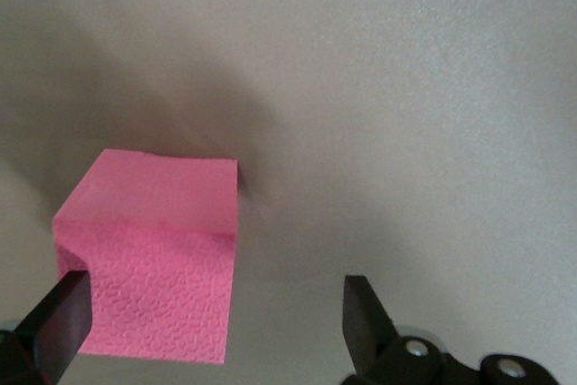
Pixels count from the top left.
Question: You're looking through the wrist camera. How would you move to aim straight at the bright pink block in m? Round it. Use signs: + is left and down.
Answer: 0.02, -0.04

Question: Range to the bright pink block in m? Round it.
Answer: 0.14

